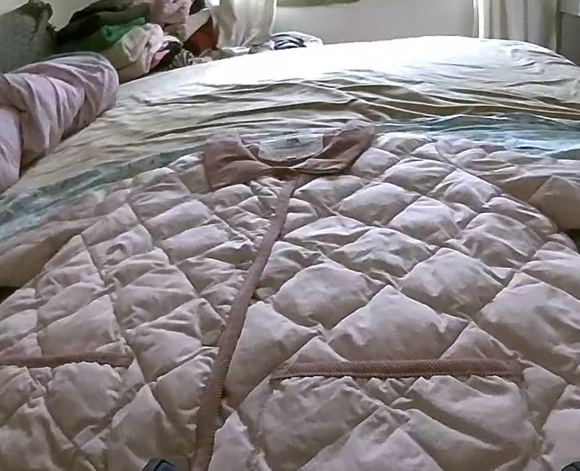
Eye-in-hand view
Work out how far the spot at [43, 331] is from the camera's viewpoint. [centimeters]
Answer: 34.9 cm
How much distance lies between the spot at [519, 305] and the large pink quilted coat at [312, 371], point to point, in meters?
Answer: 0.135 m
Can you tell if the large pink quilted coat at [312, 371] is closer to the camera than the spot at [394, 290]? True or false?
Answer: True
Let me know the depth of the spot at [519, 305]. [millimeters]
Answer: 261 mm
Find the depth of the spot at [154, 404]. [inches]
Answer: 10.1 in
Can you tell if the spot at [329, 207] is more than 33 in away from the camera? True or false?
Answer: False
